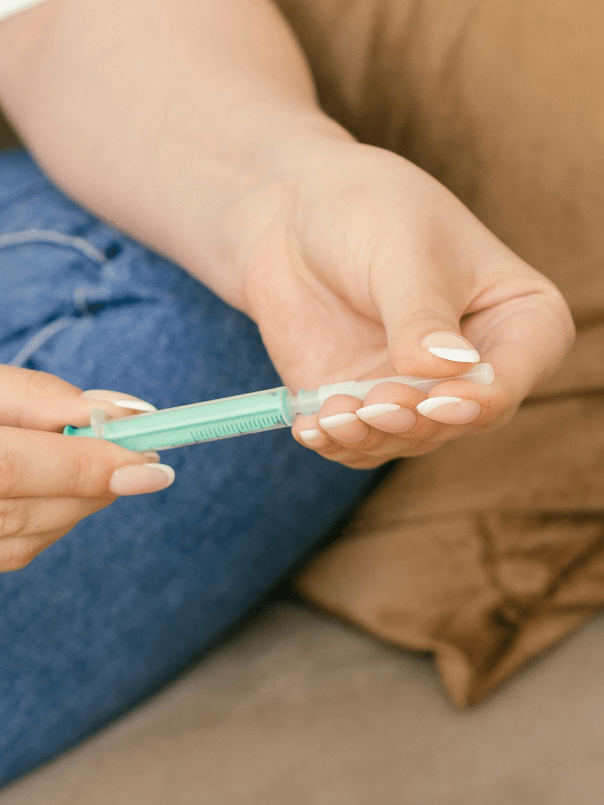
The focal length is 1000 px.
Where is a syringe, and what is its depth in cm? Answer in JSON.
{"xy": [240, 411], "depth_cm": 27.5}
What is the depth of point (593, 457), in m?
0.321
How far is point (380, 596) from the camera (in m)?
0.331
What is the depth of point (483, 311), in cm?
28.5
